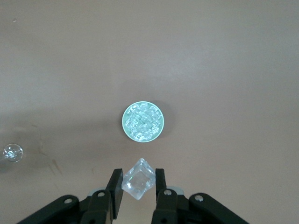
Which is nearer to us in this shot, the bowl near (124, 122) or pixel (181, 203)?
pixel (181, 203)
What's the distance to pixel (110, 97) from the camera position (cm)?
62.5 cm
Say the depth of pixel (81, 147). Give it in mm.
651 mm
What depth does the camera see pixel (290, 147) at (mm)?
645 mm
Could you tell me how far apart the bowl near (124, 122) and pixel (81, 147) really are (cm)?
19.8 cm
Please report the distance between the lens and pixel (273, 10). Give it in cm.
58.1 cm
